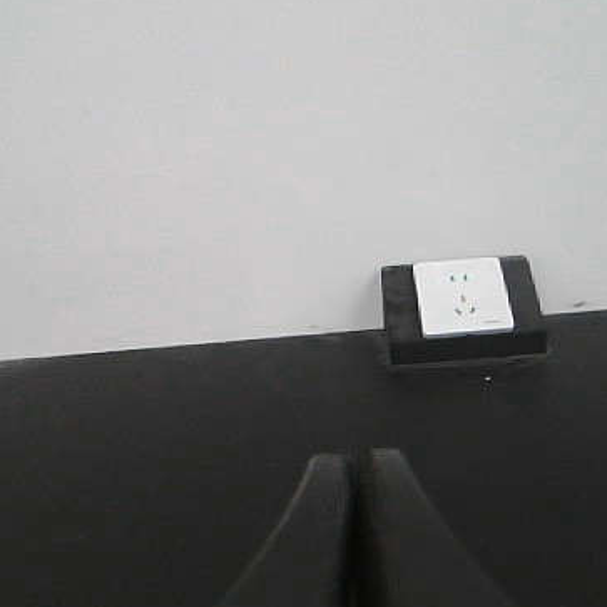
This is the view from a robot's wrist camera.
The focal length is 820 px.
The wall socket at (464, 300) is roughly 8cm across.
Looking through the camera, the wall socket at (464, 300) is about 78cm away.
